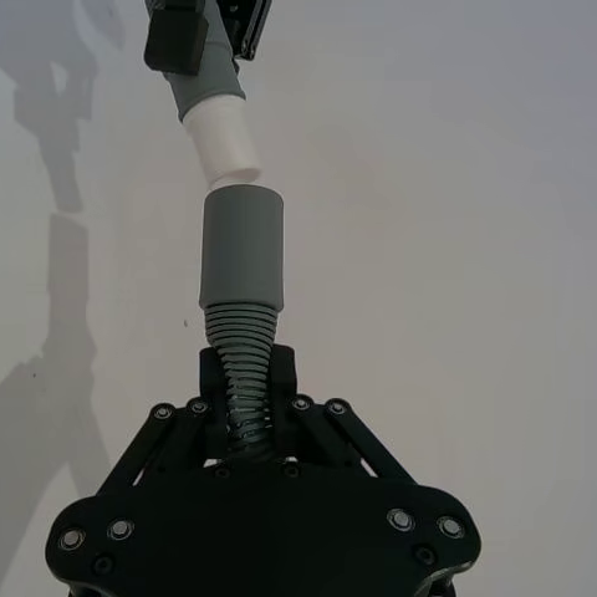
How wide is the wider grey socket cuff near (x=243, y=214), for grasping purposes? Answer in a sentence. Width-wise, the wider grey socket cuff near (x=243, y=214) comes in at 2.8cm.
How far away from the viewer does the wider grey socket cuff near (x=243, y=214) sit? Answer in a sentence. Seen from the camera, the wider grey socket cuff near (x=243, y=214) lies at a depth of 17.0cm.
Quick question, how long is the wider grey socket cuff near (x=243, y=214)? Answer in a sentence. The length of the wider grey socket cuff near (x=243, y=214) is about 4.3cm.
